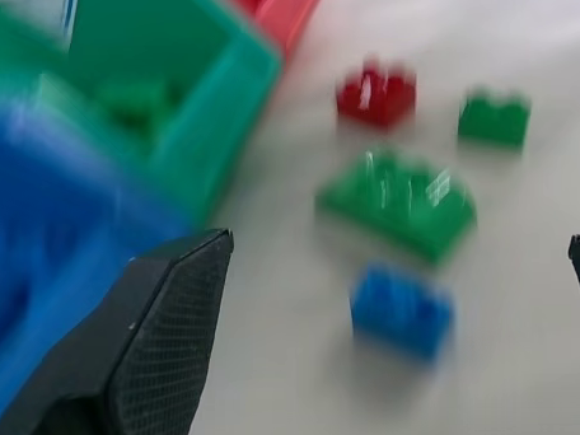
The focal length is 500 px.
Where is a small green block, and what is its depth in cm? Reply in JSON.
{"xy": [411, 202], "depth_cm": 20.0}
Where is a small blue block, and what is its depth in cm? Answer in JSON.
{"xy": [394, 308], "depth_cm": 16.2}
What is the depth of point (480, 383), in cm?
16.2
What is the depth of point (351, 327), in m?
0.18
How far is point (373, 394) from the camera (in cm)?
16.3
